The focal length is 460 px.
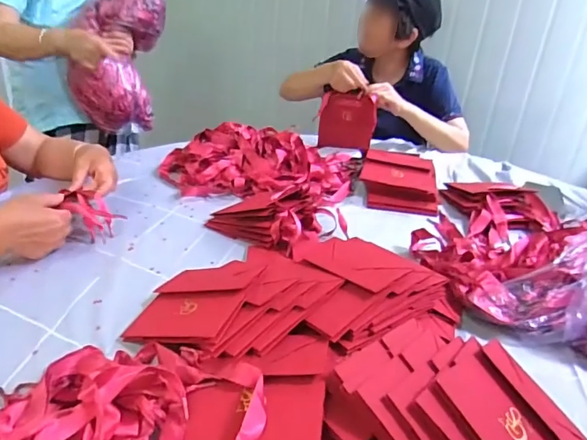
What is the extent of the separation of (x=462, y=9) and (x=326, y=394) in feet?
5.244

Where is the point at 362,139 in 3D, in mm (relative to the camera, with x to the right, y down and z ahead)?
(182, -212, 1217)

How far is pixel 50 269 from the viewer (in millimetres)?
658

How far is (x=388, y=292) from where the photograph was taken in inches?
20.90

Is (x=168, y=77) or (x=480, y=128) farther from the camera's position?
(x=168, y=77)

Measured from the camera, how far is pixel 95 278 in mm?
643

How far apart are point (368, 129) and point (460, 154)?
0.270 m

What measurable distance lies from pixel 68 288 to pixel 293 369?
1.130 ft

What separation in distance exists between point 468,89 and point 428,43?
0.737ft

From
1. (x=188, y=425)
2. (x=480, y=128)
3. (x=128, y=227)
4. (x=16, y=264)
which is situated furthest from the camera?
(x=480, y=128)

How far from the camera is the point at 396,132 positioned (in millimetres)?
1368

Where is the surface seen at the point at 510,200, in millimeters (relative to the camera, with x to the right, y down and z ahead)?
(435, -40, 925)

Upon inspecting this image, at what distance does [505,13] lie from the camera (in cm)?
160.3

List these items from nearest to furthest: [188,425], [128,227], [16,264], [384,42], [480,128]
[188,425], [16,264], [128,227], [384,42], [480,128]

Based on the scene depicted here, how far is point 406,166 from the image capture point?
0.969 metres

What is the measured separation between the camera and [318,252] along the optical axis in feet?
2.139

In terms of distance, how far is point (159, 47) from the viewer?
6.257ft

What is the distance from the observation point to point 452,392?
0.429 m

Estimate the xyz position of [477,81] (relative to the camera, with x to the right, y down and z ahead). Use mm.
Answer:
(672, -504, 1682)

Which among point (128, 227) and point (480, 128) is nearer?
point (128, 227)

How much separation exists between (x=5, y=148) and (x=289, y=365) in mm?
773

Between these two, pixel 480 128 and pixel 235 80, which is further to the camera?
pixel 235 80

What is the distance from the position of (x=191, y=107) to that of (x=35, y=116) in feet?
2.426
